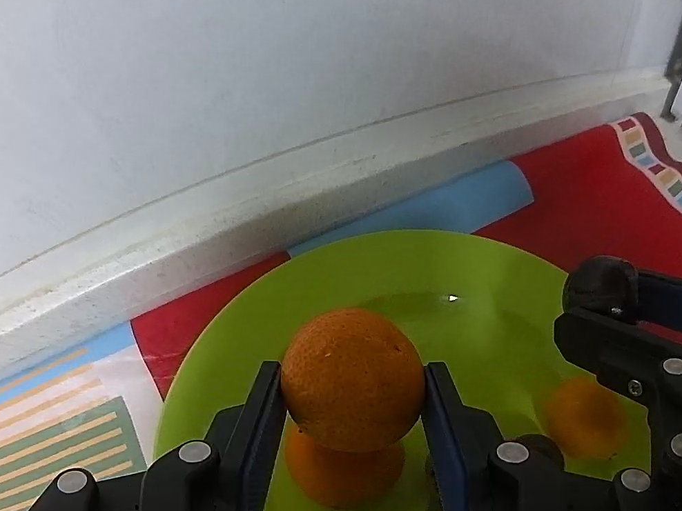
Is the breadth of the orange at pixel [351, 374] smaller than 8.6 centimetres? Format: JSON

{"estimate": true}

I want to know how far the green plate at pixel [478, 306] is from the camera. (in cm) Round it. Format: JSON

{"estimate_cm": 19}

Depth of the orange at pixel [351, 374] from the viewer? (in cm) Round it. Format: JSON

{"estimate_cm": 10}

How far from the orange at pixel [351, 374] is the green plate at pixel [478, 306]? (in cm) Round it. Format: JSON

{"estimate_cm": 11}

